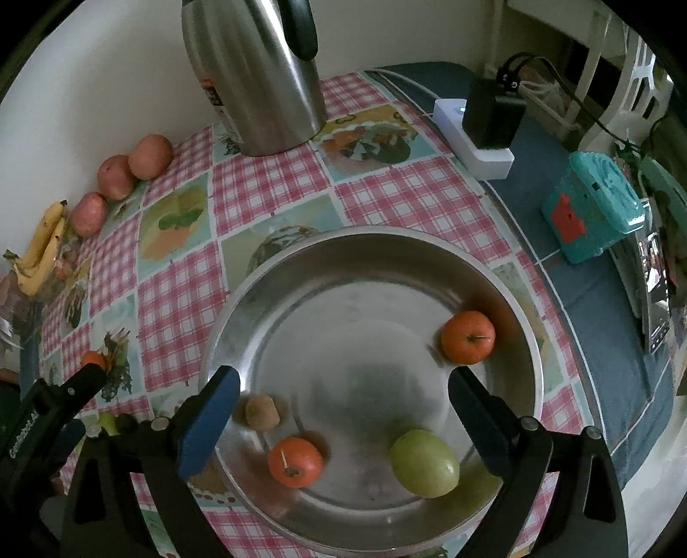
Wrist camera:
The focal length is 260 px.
Query: Along the viewing direction, how far away is the green fruit located at (425, 464)?
Result: 0.12 meters.
Query: depth of the surface at (289, 124) relative to the small kiwi located at (262, 413), how much more
Result: 0.08 meters.
Query: For this image, is the surface at (394, 245) less than 0.33 meters away from the camera? Yes or no?
Result: Yes.
Query: What's the depth of the white power strip located at (487, 164) in this frame?
Result: 0.20 meters.
Query: Please compute the straight-line distance between the green fruit located at (425, 464) and the small kiwi located at (262, 413).
Result: 0.11 meters.
Query: Depth of the surface at (230, 183) from the viewer?
Result: 0.26 meters.
Query: Work out how far the surface at (275, 335) is from the camera's viewpoint.
Result: 0.19 meters.
